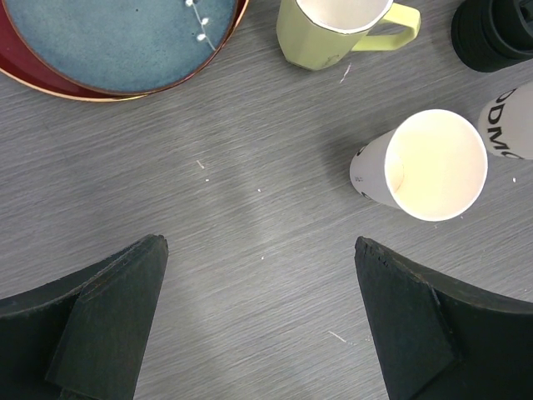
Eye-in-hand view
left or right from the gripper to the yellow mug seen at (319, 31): right
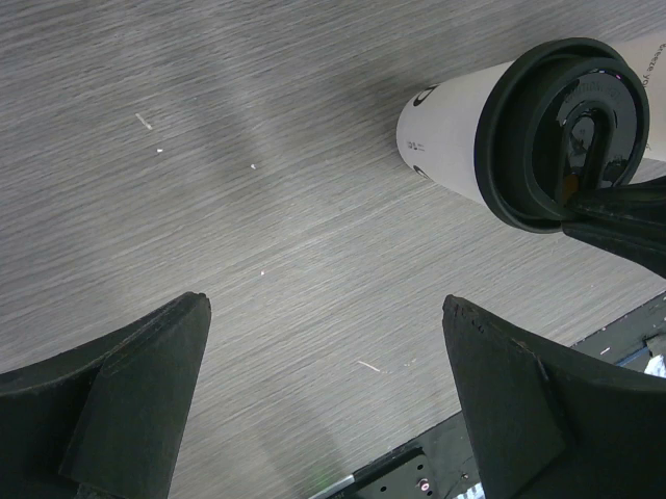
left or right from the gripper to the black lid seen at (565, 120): right
